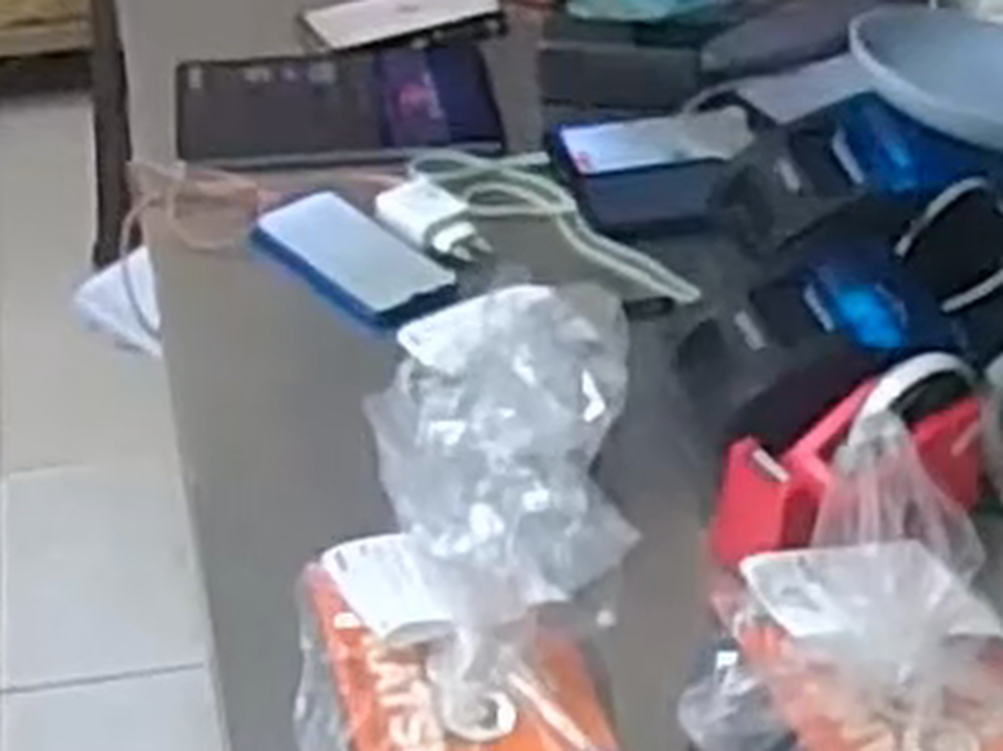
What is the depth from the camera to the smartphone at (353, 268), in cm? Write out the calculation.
Opposite edges: (275, 207), (431, 311)
Physical size parallel to the image plane ≈ 12.9 cm
Size in pixels = √((431 - 275)² + (311 - 207)²) = 187 px
Focal length ≈ 1850 px
Distance = focal length × physical size / size in pixels = 1850 × 12.9 / 187 = 127.6 cm
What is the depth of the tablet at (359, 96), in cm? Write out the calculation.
Opposite edges: (174, 123), (497, 96)
Physical size parallel to the image plane ≈ 25.1 cm
Size in pixels = √((497 - 174)² + (123 - 96)²) = 324 px
Distance = focal length × physical size / size in pixels = 1850 × 25.1 / 324 = 143.3 cm
